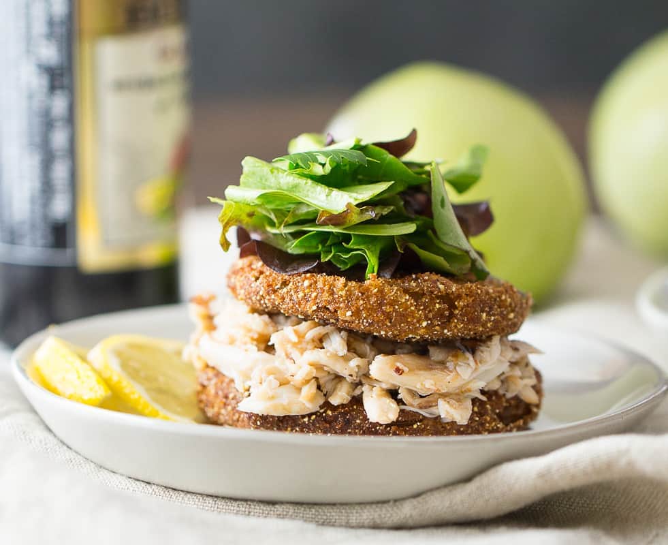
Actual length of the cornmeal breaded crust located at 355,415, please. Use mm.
approx. 82 mm

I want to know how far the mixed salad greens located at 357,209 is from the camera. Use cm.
approx. 34.1 cm

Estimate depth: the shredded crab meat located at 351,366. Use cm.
approx. 34.8 cm

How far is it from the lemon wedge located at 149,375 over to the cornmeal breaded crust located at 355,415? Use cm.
approx. 6.1 cm

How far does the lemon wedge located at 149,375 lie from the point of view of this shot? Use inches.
approx. 14.9 in

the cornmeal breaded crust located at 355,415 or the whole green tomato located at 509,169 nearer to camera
the cornmeal breaded crust

